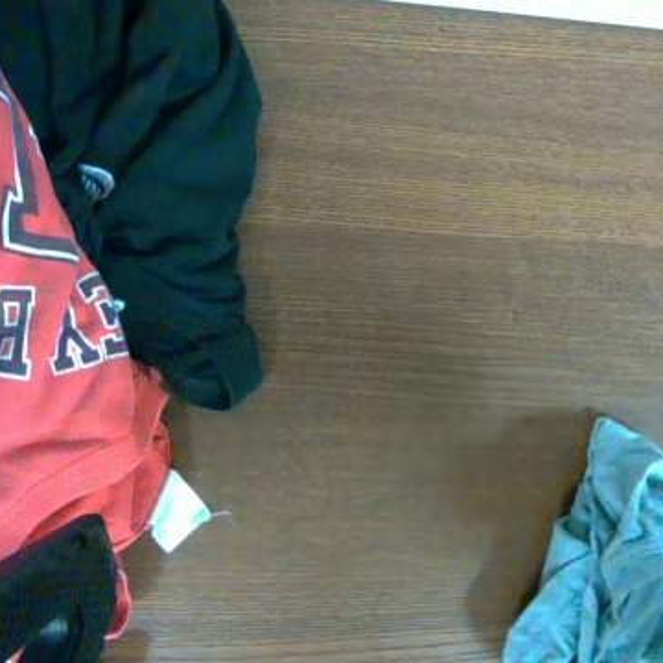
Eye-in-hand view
<question>With depth held fixed, what translation aligns the gripper with the black garment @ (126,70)? Use inches. Round it. Digits only. Count left and up as positive.</question>
<answer>[5, 2]</answer>
<question>how far left-right is the cloth @ (601,616) relative to the hand
Use inches. Round it. Digits only. Use signs: + is left.</question>
<answer>-5</answer>
<question>In its own camera frame, must the tool tip rise or drop to point straight at the cloth @ (601,616)?</question>
<answer>down</answer>
<question>Along the gripper's pointing direction, would the white label @ (183,512) lie beyond a 3 inches advance? Write 1 for yes and 0 for no.</question>
<answer>1</answer>
